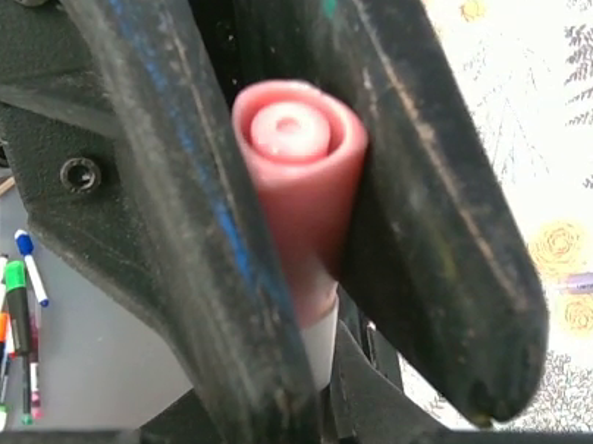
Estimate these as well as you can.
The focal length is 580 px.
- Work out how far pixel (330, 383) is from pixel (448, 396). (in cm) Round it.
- 5 cm
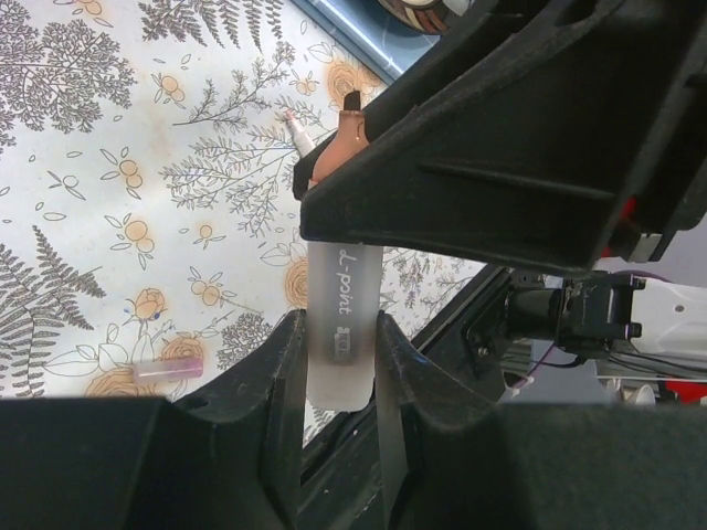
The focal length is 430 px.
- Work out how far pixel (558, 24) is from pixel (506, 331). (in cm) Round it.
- 47 cm
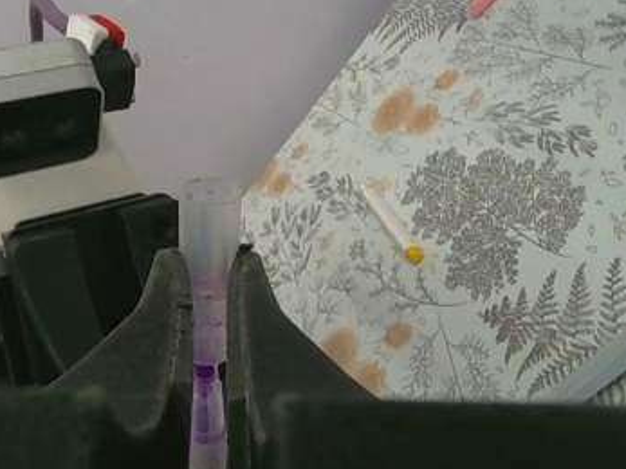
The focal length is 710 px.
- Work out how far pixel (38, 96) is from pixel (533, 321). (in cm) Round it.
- 32 cm
